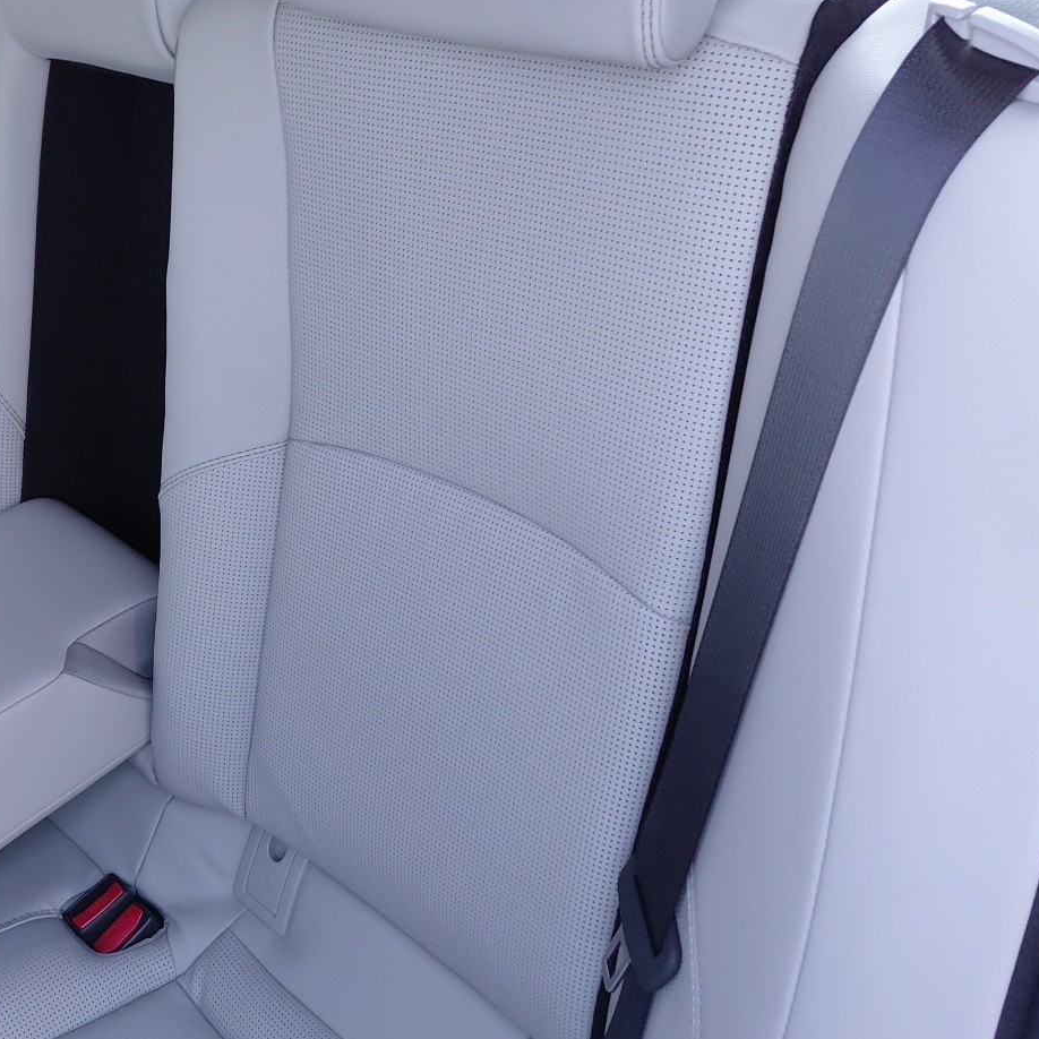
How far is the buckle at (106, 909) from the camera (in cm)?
97.0
